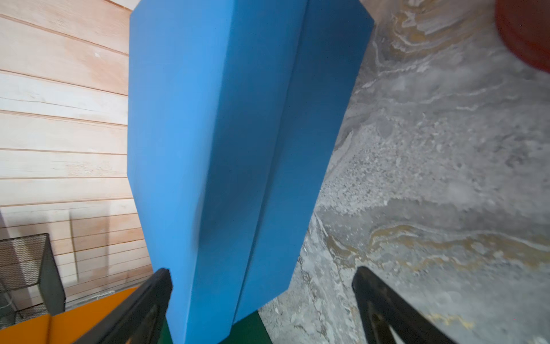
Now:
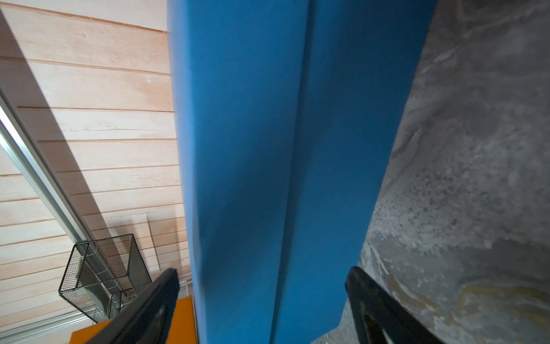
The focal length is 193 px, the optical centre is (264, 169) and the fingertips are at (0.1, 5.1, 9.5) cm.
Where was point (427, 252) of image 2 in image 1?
[353, 214]
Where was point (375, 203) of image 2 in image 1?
[322, 184]
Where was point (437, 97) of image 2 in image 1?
[363, 110]
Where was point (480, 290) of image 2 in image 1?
[380, 233]
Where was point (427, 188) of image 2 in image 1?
[355, 170]
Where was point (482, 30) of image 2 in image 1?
[387, 73]
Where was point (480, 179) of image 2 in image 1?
[383, 162]
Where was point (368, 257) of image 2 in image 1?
[314, 226]
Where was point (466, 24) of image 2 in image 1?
[379, 68]
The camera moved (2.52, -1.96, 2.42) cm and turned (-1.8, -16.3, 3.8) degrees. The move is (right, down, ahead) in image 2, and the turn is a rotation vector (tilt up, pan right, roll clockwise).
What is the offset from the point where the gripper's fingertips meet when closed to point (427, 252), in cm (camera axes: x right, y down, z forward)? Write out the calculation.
In image 1: (353, 214)
Lens distortion: small
Corrected for the turn = (353, 214) rotated by (1.8, 16.3, -3.8) degrees = (434, 207)
Parallax in y = 207 − 252 = -45 px
Pixels from centre = 207 − 169 = 38 px
Depth = (focal length × move down − pixels from centre × move ahead) / parallax = (193 × (-1.96) − 38 × 2.42) / (-45) = (-378.28 − 91.96) / (-45) = -470.24 / (-45) = 10.4 cm
Right of the camera ≈ 8.8 cm
Down from the camera ≈ 4.2 cm
Offset = (right, down, depth) − fingertips = (8.8, 4.2, 10.4) − (0.1, 5.1, 9.5) = (8.7, -0.9, 0.9) cm
Between the fingers? no
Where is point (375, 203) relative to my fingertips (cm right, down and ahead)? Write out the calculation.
In image 1: (322, 184)
Lens distortion: small
Corrected for the turn = (322, 184) rotated by (1.8, 16.3, -3.8) degrees = (390, 173)
Parallax in y = 173 − 203 = -30 px
Pixels from centre = 173 − 169 = 4 px
Depth = (focal length × move down − pixels from centre × move ahead) / parallax = (193 × (-1.96) − 4 × 2.42) / (-30) = (-378.28 − 9.68) / (-30) = -387.96 / (-30) = 12.9 cm
Right of the camera = (x − centre x) × depth / focal length = (375 − 264) × 12.9 / 193 = 7.4 cm
Down from the camera = (y − centre y) × depth / focal length = (203 − 169) × 12.9 / 193 = 2.3 cm
Offset = (right, down, depth) − fingertips = (7.4, 2.3, 12.9) − (0.1, 5.1, 9.5) = (7.3, -2.8, 3.4) cm
Between the fingers? no
